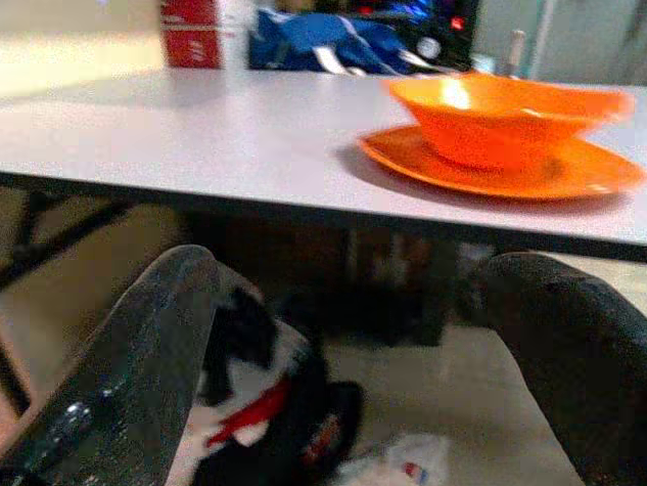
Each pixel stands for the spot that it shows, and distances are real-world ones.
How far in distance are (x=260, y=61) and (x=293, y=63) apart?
0.10 meters

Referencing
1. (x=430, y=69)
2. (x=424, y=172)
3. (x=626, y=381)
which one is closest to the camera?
(x=626, y=381)

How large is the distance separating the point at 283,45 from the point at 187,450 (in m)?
0.87

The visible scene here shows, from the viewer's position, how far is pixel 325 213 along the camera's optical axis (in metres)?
0.29

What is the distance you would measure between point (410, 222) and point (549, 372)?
0.21m

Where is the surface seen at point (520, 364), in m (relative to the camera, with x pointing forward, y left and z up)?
(0.088, -0.042, -0.026)

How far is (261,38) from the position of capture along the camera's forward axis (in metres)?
1.01

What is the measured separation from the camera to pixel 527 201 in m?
0.30

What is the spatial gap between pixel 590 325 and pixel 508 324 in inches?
0.98

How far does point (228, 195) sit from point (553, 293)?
25.9 cm

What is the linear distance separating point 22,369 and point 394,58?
3.181ft

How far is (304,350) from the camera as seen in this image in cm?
83.4

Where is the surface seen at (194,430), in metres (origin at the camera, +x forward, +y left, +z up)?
(0.684, 0.213, -0.309)

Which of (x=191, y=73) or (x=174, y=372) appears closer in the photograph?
(x=174, y=372)

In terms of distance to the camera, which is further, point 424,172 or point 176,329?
point 424,172

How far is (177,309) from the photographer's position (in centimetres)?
7.2

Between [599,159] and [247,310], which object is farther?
[247,310]

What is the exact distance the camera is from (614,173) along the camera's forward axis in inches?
12.15

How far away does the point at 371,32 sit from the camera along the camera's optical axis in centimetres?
95.6

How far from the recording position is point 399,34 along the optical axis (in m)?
1.01

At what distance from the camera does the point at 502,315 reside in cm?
9.4

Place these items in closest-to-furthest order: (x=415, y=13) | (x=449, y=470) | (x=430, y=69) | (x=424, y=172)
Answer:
(x=424, y=172) < (x=449, y=470) < (x=430, y=69) < (x=415, y=13)

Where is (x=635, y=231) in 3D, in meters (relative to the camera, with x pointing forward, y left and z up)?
(0.255, -0.194, 0.007)
